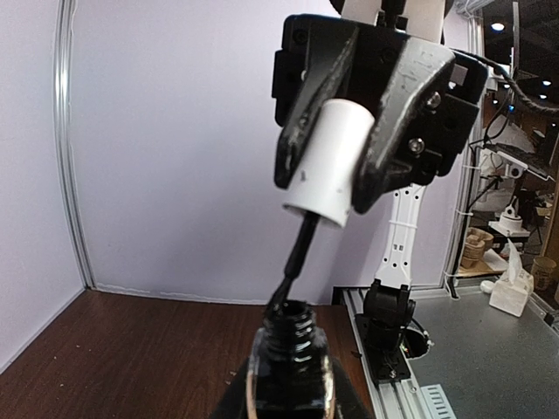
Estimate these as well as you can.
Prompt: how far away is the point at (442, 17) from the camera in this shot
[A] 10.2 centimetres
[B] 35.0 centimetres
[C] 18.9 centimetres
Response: [A]

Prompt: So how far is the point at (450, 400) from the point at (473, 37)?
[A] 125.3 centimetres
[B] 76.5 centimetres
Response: [B]

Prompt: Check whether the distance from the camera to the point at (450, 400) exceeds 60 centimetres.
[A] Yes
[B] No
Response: [B]

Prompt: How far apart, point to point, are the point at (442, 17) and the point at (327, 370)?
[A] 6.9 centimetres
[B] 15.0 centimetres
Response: [B]

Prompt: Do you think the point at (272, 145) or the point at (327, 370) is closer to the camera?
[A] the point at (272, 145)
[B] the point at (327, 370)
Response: [B]

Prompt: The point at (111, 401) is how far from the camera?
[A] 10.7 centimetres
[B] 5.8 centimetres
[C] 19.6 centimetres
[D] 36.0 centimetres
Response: [D]

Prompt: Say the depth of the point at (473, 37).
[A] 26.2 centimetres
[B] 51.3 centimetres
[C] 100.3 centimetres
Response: [B]

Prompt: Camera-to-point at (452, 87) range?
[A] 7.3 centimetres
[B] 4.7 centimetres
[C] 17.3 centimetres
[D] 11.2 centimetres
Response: [D]

